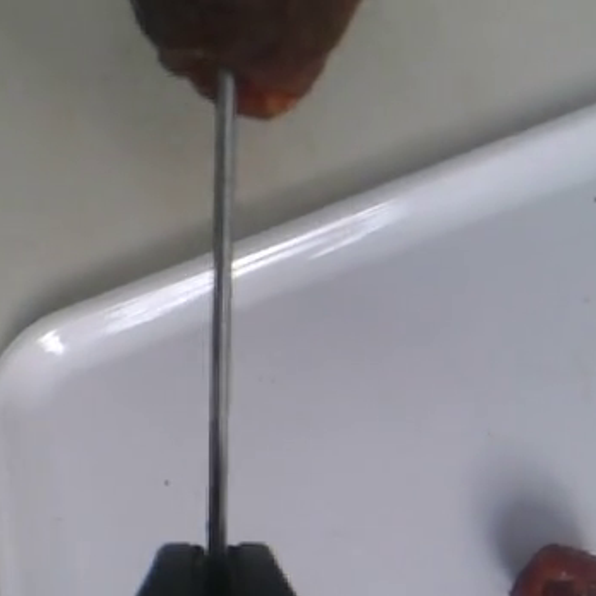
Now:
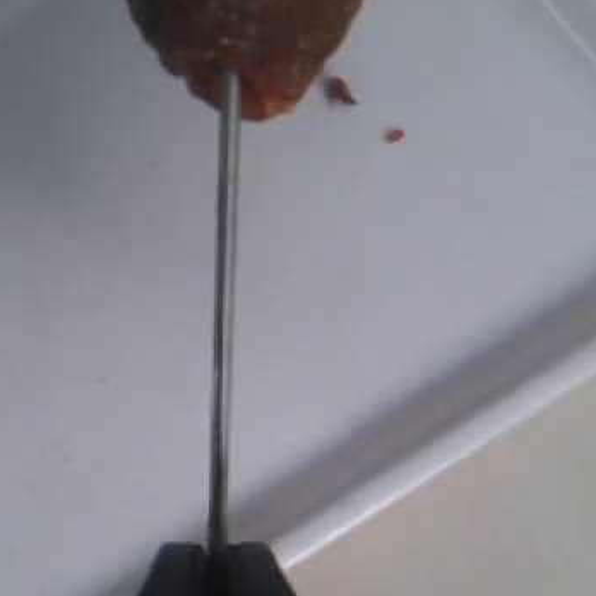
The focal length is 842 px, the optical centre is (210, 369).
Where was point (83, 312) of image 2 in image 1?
[386, 562]
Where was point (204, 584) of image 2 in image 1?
on the gripper
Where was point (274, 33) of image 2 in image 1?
moved
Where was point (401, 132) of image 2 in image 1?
out of view
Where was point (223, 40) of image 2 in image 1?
moved
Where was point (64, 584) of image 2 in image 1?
out of view
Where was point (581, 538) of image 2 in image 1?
out of view
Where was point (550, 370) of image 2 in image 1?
out of view
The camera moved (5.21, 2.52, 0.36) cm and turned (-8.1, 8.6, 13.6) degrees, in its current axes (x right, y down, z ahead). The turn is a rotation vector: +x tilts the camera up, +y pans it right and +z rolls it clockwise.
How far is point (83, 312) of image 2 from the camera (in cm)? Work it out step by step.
In image 1: (386, 562)
Lens distortion: small
With the camera's turn undone = (386, 562) rotated by (8.1, -8.6, -13.6) degrees = (281, 408)
Disparity in x = 281 − 83 = 198 px
Pixels from centre = 281 − 210 = 71 px
Depth = (focal length × move right − pixels from centre × move ahead) ÷ disparity = (842 × 5.21 − 71 × 0.36) ÷ 198 = (4386.82 − 25.56) ÷ 198 = 4361.26 ÷ 198 = 22.0 cm
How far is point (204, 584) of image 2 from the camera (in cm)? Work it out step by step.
In image 1: it moves with the camera, so can't triangulate
Depth by eye ≈ 10.2 cm
